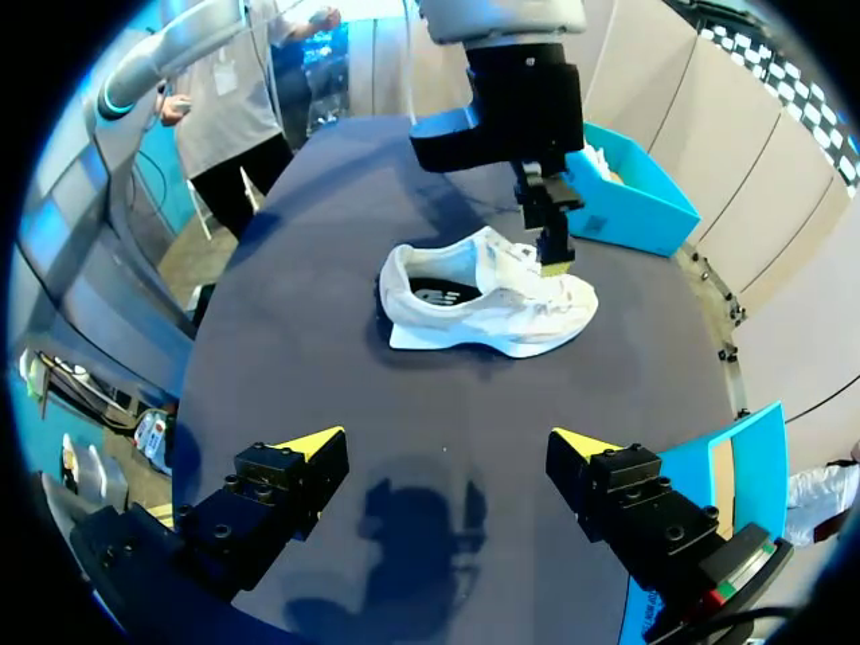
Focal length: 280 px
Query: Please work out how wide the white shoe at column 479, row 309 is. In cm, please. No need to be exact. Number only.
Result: 13
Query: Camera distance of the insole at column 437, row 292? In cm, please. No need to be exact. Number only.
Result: 34
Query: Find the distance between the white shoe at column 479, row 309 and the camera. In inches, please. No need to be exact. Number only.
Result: 11
